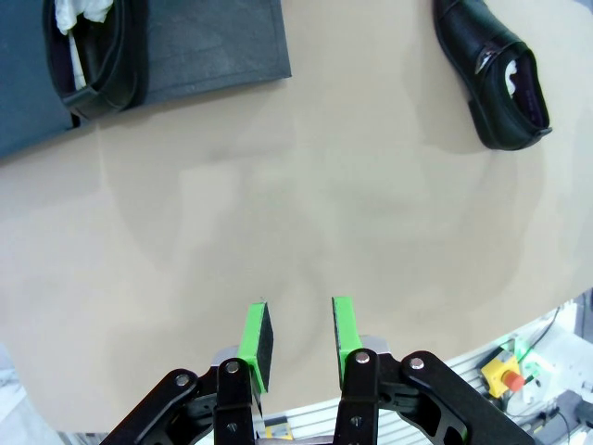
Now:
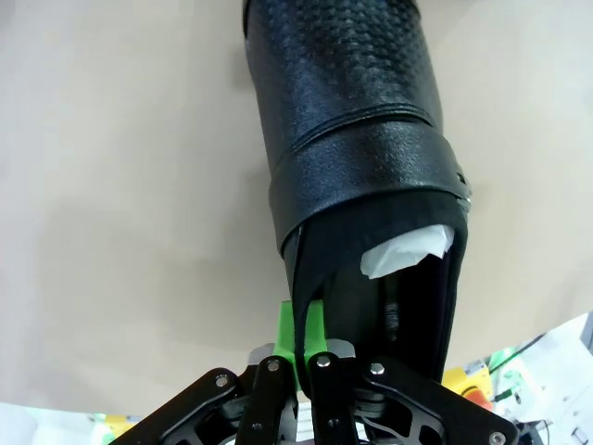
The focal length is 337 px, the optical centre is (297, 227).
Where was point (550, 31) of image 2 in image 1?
[532, 155]
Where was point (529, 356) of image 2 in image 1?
[541, 347]
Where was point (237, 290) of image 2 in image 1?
[412, 295]
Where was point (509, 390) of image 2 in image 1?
[531, 376]
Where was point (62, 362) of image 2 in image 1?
[286, 366]
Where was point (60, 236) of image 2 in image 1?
[321, 274]
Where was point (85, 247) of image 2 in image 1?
[337, 279]
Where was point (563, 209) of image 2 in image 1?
[545, 241]
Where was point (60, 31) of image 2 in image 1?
[332, 160]
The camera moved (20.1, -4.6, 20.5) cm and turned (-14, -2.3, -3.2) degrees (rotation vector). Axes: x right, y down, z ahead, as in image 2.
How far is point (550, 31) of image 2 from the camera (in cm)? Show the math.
Same point in image 1: (532, 155)
Lens distortion: too large to triangulate
Depth by eye ≈ 16.0 cm
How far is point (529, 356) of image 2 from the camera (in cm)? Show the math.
Same point in image 1: (541, 347)
Lens distortion: too large to triangulate
Depth by eye ≈ 41.3 cm
